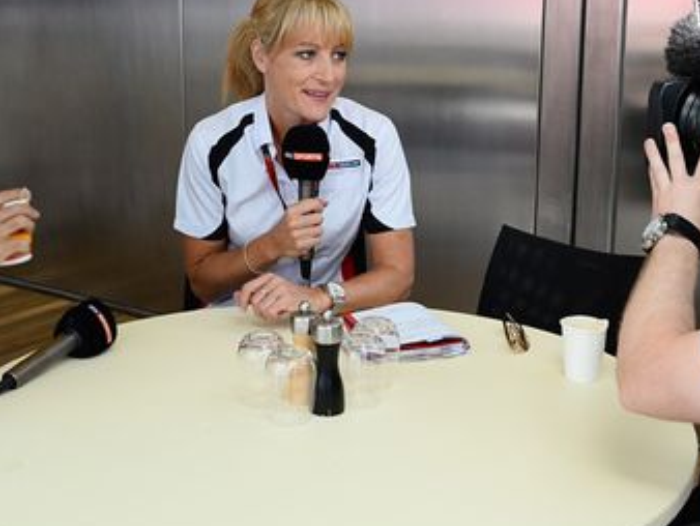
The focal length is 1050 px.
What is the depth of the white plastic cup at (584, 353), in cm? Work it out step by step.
Edge pixels: (584, 315), (584, 384)
True size: about 11.6 cm
Size in pixels = 384 - 315 = 69 px
Depth = focal length * true size / size in pixels = 1050 * 11.6 / 69 = 176.5 cm
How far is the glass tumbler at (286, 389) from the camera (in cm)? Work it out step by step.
Edge pixels: (288, 345), (288, 423)
True size: about 12.3 cm
Size in pixels = 423 - 345 = 78 px
Depth = focal length * true size / size in pixels = 1050 * 12.3 / 78 = 165.6 cm
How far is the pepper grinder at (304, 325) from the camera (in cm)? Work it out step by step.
Edge pixels: (305, 299), (299, 349)
True size: about 8.5 cm
Size in pixels = sqrt((305 - 299)^2 + (349 - 299)^2) = 50 px
Depth = focal length * true size / size in pixels = 1050 * 8.5 / 50 = 178.5 cm
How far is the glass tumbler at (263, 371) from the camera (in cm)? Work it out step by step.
Edge pixels: (264, 328), (251, 404)
True size: about 13.2 cm
Size in pixels = sqrt((264 - 251)^2 + (404 - 328)^2) = 77 px
Depth = focal length * true size / size in pixels = 1050 * 13.2 / 77 = 180.0 cm
